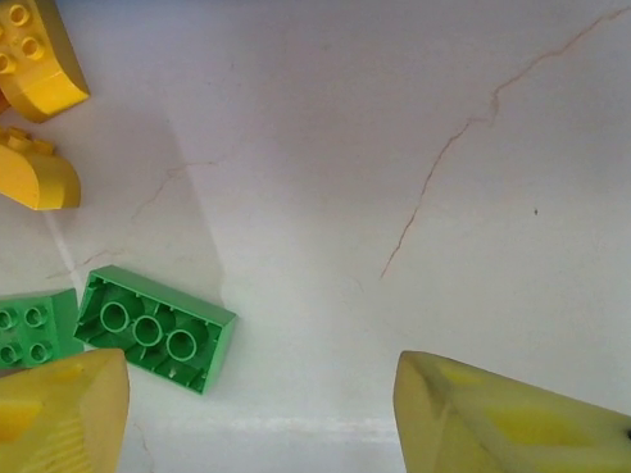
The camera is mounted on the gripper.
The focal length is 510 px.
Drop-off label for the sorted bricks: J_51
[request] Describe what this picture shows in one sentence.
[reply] Yellow and green toy building bricks lie on a pale, cracked surface, with two yellow gripper fingers reaching in at the bottom of the view.
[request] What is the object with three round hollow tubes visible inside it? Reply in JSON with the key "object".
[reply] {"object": "upside-down toy building brick"}
[request] How far away along the pointing direction is the green brick at (157, 331) from the gripper fingertips?
[reply] approx. 98 mm
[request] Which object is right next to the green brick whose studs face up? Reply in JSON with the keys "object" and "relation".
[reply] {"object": "green brick lying with its hollow underside up", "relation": "next to"}
[request] how far sideways is the green brick at (157, 331) from the tool tip
[reply] 45 mm left
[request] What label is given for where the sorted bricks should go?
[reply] J_51
